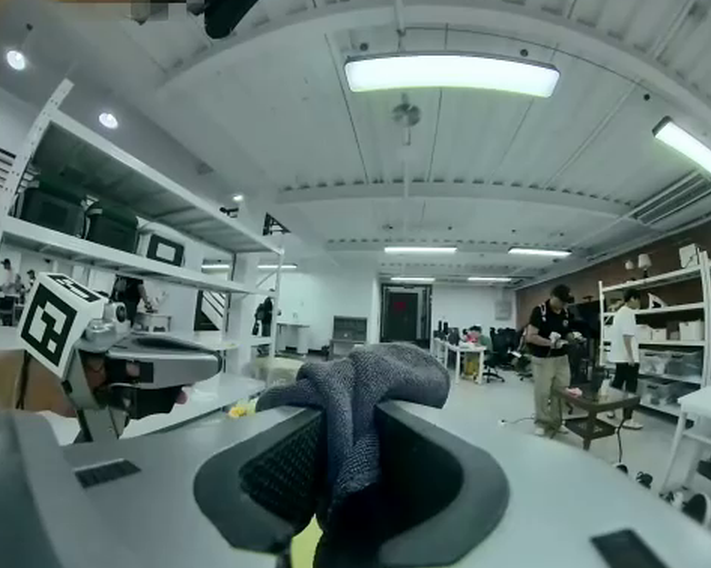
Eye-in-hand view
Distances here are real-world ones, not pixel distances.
Euclidean distance the spot at (233, 137) to the spot at (492, 299) - 638 cm
the spot at (376, 194) depth from viewpoint - 269 cm
the spot at (226, 227) vs the spot at (352, 193) nearer - the spot at (226, 227)
the spot at (233, 137) depth estimate - 192 cm
true distance the spot at (226, 227) to the spot at (352, 193) - 168 cm
the spot at (469, 247) to the spot at (275, 122) straight line - 410 cm
the spot at (492, 299) z distance from camera - 553 cm
